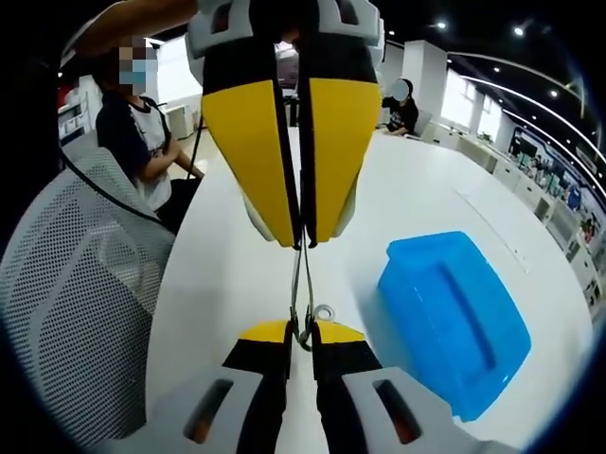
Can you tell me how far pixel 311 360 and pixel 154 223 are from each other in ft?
0.77

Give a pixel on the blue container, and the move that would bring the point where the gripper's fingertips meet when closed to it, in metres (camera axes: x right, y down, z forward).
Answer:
[455,321], offset (0.156, 0.034, 0.025)

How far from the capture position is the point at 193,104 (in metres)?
3.14

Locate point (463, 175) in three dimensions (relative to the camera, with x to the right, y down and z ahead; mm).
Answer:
(543, -191, 507)

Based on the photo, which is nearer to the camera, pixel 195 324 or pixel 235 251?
pixel 195 324

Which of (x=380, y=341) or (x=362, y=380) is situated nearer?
(x=362, y=380)

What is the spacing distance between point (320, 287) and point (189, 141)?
396.3cm

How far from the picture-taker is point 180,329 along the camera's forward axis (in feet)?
0.45

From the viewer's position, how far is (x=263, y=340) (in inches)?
3.18

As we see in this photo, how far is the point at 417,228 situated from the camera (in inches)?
10.53

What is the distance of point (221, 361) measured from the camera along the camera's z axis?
0.407ft

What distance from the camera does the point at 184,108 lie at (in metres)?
2.73

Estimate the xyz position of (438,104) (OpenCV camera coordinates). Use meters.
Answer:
(2.917, -2.763, 2.967)

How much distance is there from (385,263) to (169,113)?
422.5cm

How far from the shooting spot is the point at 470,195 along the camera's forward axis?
39.1 centimetres

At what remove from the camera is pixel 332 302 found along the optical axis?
0.18 m

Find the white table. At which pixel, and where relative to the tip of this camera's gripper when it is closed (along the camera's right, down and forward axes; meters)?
(217, 284), offset (-0.091, -0.009, 0.055)

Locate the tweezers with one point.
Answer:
(299, 284)

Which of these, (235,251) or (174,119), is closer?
(235,251)

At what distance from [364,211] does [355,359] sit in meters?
0.25
